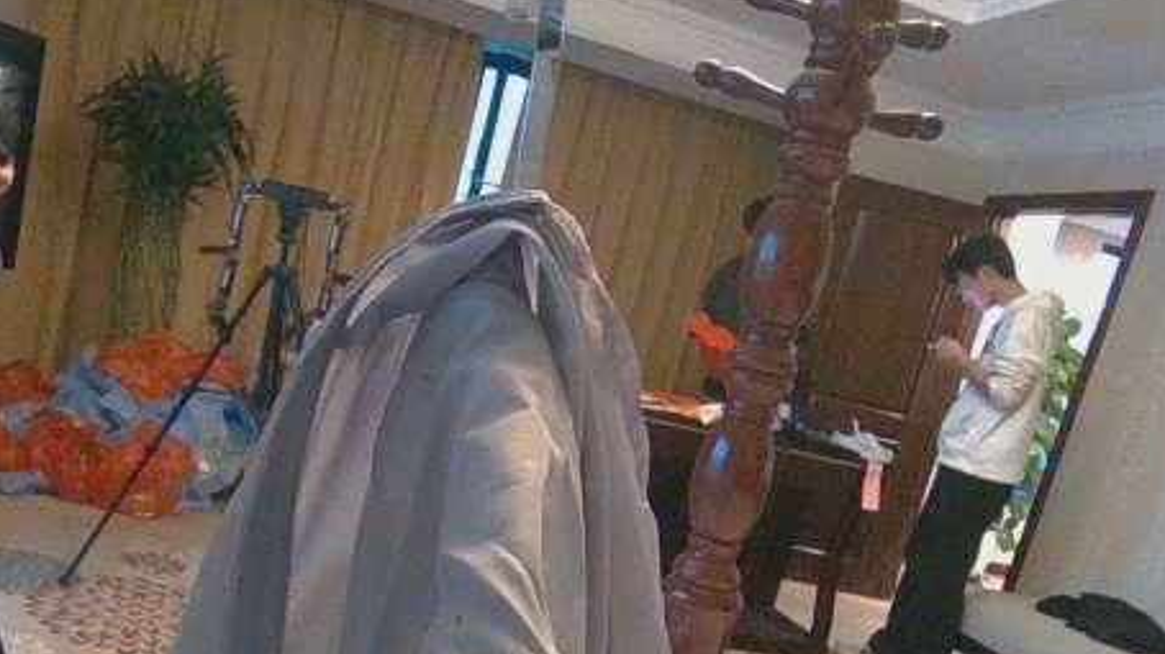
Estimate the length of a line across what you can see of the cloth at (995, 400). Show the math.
Real size ≈ 63.4 cm
Opposite edges: (975, 474), (1025, 296)
Apparent size = sqrt((1025 - 975)^2 + (474 - 296)^2) = 185 px
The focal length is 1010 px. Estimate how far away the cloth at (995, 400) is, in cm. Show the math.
Distance = focal length * real size / apparent size = 1010 * 63.4 / 185 = 346.1 cm
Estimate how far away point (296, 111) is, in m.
4.940
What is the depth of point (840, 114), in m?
1.004
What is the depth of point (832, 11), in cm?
100.1
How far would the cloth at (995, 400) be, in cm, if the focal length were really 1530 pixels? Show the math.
Distance = focal length * real size / apparent size = 1530 * 63.4 / 185 = 524.3 cm
